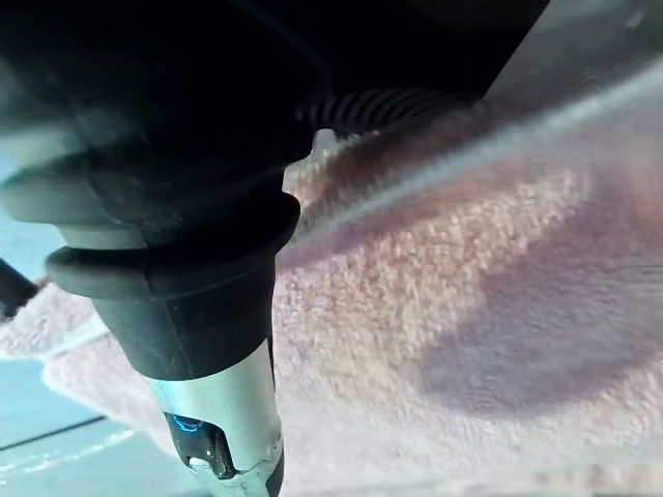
**Of the two, point x=170, y=304 and point x=247, y=477, which is closest to the camera?**
point x=170, y=304

**From this vantage point, how far off is point x=490, y=22 in meters?**
0.090

**Tell me which of point x=199, y=404 and point x=105, y=128 sits nearer to the lens.**
point x=105, y=128

